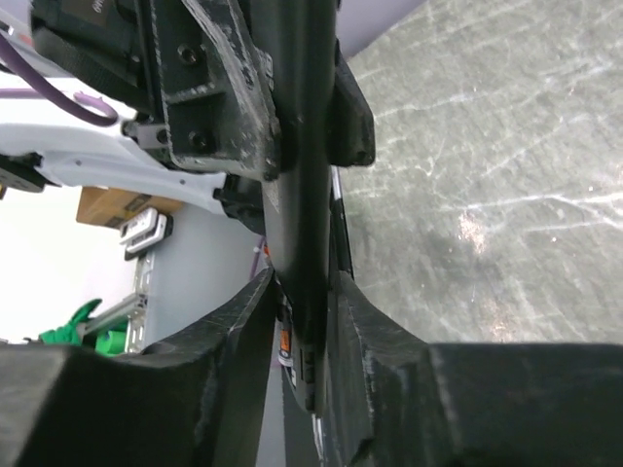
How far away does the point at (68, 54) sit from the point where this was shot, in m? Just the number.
0.20
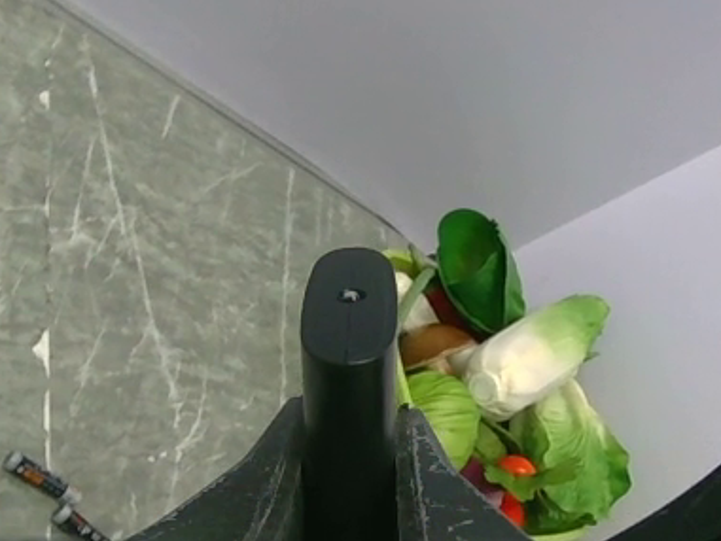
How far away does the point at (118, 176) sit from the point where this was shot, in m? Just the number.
0.55
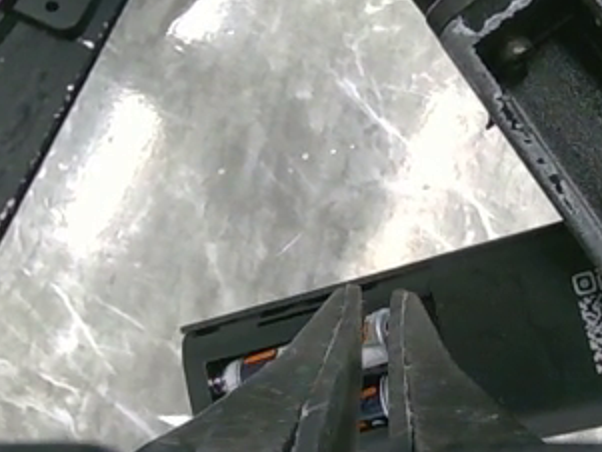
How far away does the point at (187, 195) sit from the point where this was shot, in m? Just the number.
0.41
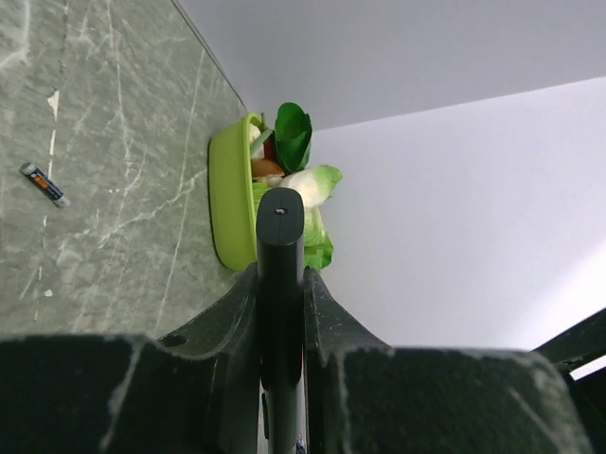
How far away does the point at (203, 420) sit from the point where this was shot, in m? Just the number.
0.06
